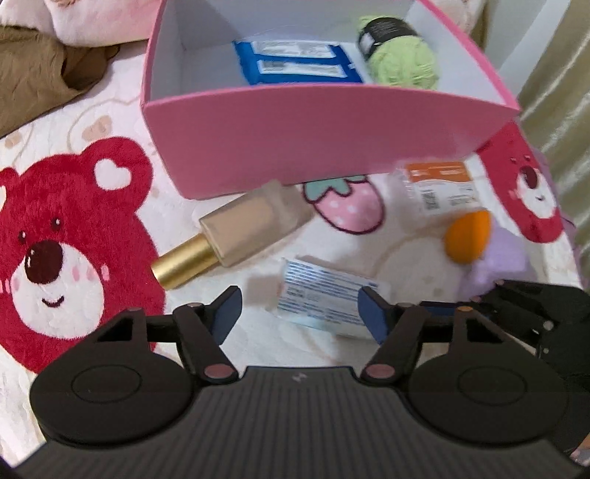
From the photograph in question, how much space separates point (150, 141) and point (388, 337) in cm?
23.6

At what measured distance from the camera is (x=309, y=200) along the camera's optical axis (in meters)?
0.221

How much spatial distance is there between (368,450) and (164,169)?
22.8cm

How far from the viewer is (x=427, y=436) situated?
0.039 meters

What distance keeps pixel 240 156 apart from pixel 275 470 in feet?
0.542

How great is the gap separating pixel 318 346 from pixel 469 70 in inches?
11.67

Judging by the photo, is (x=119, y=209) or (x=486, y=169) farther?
(x=486, y=169)

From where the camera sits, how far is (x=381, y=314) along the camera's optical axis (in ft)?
0.338

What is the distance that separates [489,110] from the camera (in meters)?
0.159

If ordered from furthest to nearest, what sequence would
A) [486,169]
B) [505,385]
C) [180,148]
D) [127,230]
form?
[486,169] > [127,230] > [180,148] > [505,385]

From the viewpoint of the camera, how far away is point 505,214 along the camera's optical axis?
0.869 feet

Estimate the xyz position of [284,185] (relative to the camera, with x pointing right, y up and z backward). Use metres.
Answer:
(-0.014, 0.042, -0.220)

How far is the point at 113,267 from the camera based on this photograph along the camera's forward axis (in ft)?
0.563

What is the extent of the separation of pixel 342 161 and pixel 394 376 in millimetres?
173

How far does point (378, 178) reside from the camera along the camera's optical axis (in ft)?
0.781

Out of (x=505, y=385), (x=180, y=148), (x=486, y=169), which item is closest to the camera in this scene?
(x=505, y=385)

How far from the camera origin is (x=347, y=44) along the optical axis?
278 millimetres

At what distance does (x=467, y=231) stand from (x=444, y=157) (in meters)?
0.074

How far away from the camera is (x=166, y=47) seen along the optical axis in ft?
0.515

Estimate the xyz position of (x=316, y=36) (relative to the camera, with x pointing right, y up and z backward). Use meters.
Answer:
(0.017, 0.233, -0.259)

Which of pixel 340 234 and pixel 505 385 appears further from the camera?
pixel 340 234

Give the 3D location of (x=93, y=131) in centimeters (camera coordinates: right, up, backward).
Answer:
(-20.3, 10.4, -19.7)

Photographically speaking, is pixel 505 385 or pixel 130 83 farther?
pixel 130 83
